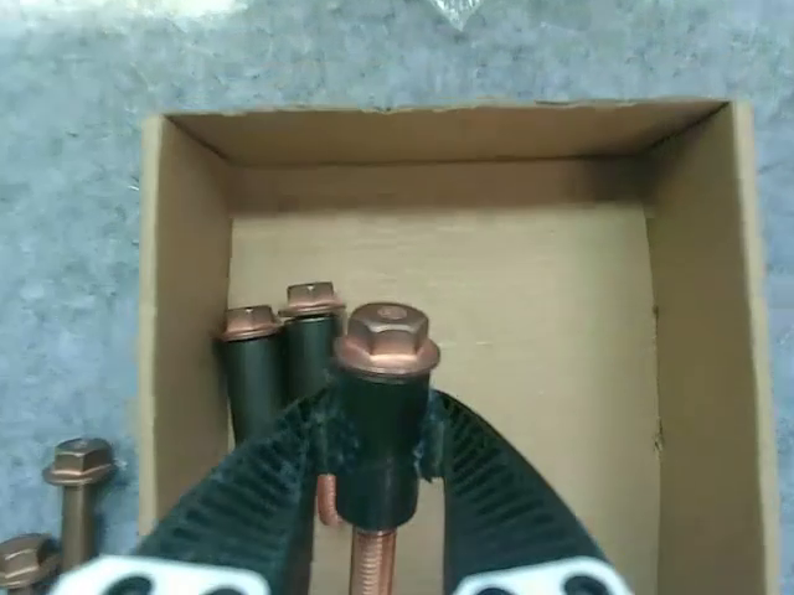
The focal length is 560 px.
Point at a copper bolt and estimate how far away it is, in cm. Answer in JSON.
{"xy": [81, 464], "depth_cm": 17.0}
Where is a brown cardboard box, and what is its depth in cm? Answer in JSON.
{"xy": [575, 244], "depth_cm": 19.0}
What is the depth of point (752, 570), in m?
0.141
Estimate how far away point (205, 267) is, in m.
0.161
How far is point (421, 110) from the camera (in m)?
0.143
